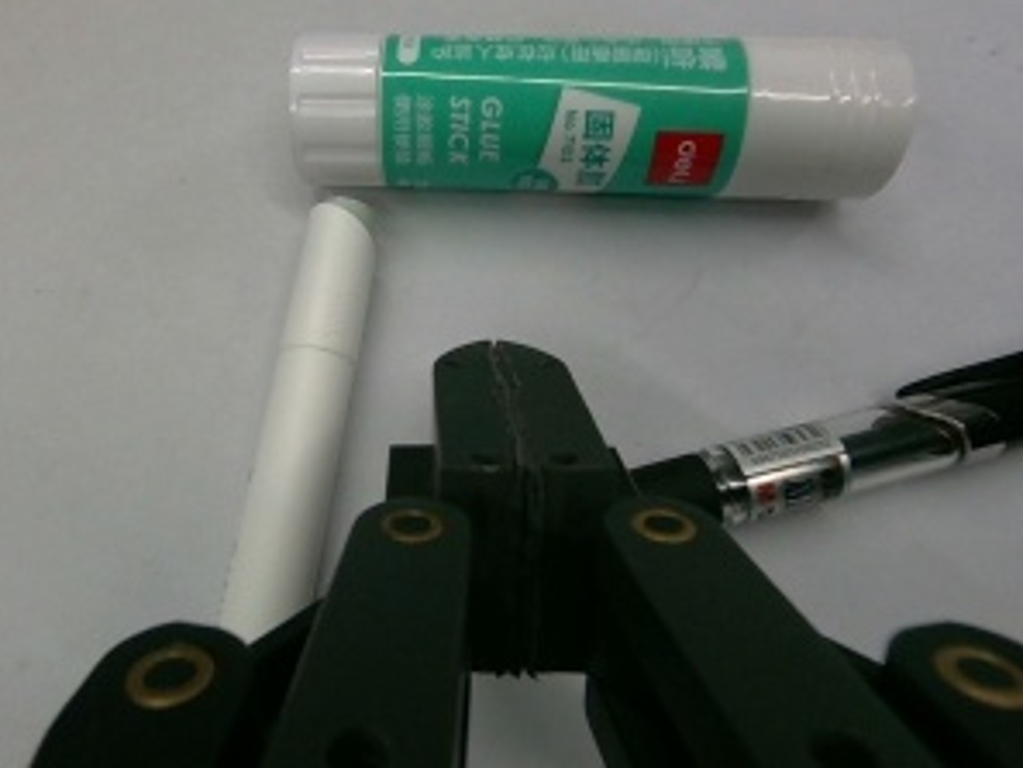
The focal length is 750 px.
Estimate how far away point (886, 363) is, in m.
0.123
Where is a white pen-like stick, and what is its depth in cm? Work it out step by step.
Pixel: (294, 463)
Endpoints: (265, 412), (342, 429)
Span in pixels = √((342 − 265)² + (429 − 412)²) = 79 px
True span ≈ 1.2 cm
Distance = focal length × true span / span in pixels = 750 × 1.2 / 79 = 11.4 cm
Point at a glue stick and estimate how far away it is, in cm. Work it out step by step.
Pixel: (666, 118)
Endpoints: (294, 114), (910, 119)
Span in pixels = √((910 − 294)² + (119 − 114)²) = 616 px
True span ≈ 9.6 cm
Distance = focal length × true span / span in pixels = 750 × 9.6 / 616 = 11.7 cm
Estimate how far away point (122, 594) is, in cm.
11.3
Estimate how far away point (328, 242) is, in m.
0.122
